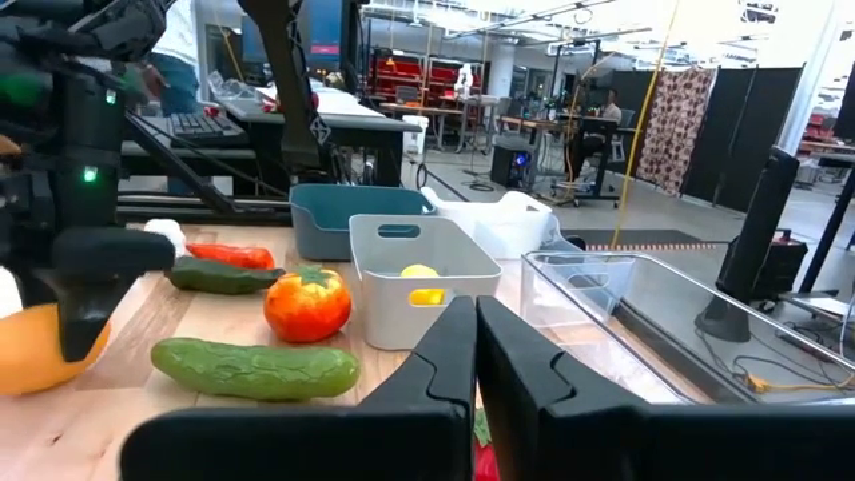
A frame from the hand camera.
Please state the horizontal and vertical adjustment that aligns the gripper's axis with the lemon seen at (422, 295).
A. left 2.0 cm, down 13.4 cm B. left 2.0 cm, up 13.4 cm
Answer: A.
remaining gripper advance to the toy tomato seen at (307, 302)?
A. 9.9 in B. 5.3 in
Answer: A.
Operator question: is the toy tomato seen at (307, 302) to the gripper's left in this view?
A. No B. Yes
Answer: B.
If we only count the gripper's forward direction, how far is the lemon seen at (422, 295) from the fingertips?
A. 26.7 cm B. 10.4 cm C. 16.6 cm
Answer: A.
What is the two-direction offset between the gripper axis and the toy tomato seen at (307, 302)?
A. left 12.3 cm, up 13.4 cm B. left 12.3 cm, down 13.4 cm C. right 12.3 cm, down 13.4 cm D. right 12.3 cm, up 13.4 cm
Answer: B.
